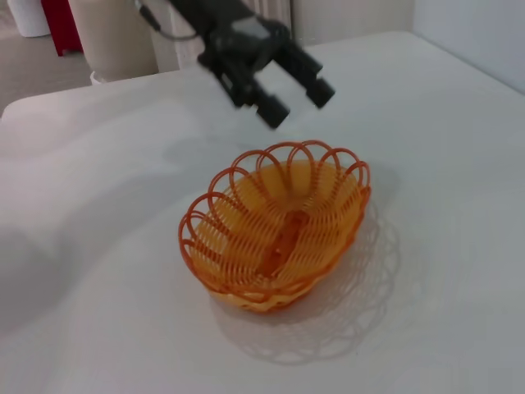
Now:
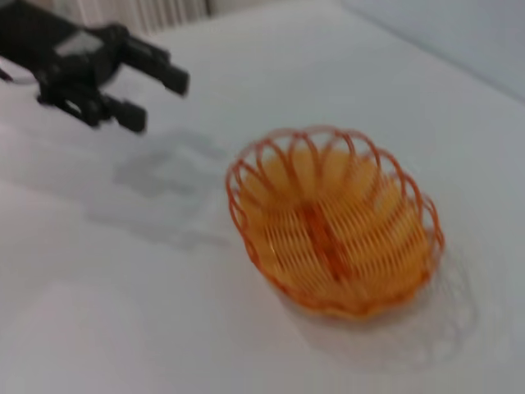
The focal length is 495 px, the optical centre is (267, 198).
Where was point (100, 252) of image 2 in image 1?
[176, 252]
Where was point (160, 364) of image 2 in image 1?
[221, 361]
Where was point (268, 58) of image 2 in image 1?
[352, 90]
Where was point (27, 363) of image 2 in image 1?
[99, 344]
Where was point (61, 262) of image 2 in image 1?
[140, 257]
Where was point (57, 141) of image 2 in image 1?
[148, 150]
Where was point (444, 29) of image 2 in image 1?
out of view
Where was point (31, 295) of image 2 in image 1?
[110, 283]
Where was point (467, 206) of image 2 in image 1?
out of view
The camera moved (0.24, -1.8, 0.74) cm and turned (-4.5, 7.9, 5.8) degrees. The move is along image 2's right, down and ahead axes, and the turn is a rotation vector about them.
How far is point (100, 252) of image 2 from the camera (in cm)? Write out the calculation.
Same point in image 1: (176, 252)
Lens distortion: small
Without the rotation = (176, 252) rotated by (4.5, -7.9, -5.8) degrees = (108, 227)
Disparity in y = 227 − 252 = -25 px
Pixels from centre = 227 − 198 = 29 px
Depth = (focal length × move down − pixels from centre × move ahead) / disparity = (495 × (-1.8) − 29 × 0.74) / (-25) = (-891 − 21.46) / (-25) = -912.46 / (-25) = 36.5 cm
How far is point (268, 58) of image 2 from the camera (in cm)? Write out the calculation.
Same point in image 1: (352, 90)
Lens distortion: small
Without the rotation = (352, 90) rotated by (4.5, -7.9, -5.8) degrees = (271, 45)
Disparity in y = 45 − 58 = -13 px
Pixels from centre = 45 − 198 = -153 px
Depth = (focal length × move down − pixels from centre × move ahead) / disparity = (495 × (-1.8) − (-153) × 0.74) / (-13) = (-891 − (-113.22)) / (-13) = -777.78 / (-13) = 59.8 cm
